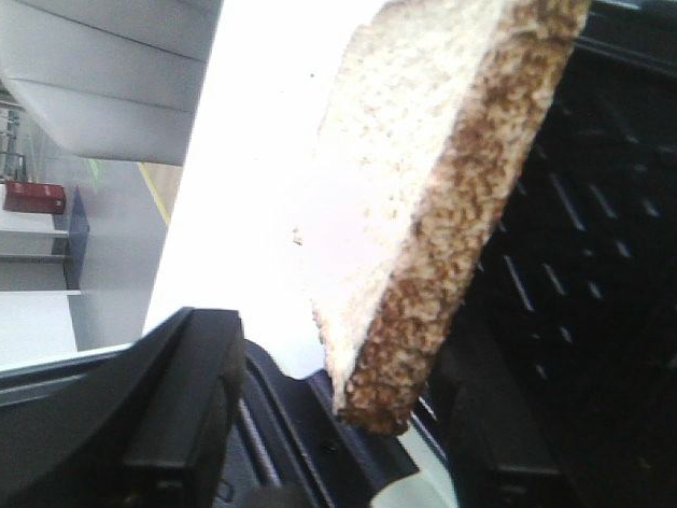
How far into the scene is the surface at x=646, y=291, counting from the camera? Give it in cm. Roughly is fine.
12 cm.
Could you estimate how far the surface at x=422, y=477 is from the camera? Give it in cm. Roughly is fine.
16 cm.
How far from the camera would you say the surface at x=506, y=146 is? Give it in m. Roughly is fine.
0.09 m.
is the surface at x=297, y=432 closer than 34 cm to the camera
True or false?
True.
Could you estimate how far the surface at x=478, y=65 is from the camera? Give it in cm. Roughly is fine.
8 cm.
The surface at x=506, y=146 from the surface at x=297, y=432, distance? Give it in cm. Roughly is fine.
12 cm.
